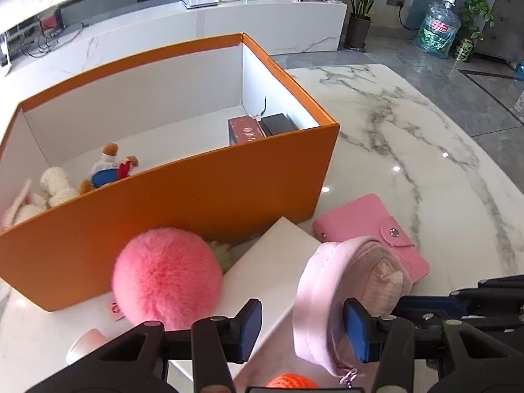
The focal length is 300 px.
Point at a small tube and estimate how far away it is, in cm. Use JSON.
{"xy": [82, 347], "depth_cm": 17.5}
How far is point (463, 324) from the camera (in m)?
0.088
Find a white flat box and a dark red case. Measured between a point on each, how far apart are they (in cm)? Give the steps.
White flat box: at (271, 263), depth ≈ 24.1 cm
Dark red case: at (247, 130), depth ≈ 23.4 cm
Gap in the image plane ≈ 11.0 cm
Depth gap = 24.1 - 23.4 = 0.7 cm
Straight-line distance = sqrt(gap in the image plane^2 + depth gap^2) = sqrt(11.0^2 + 0.7^2) = 11.0 cm
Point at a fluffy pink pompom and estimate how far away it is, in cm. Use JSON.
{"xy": [166, 275], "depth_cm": 17.5}
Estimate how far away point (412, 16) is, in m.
1.702
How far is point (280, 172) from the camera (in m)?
0.221
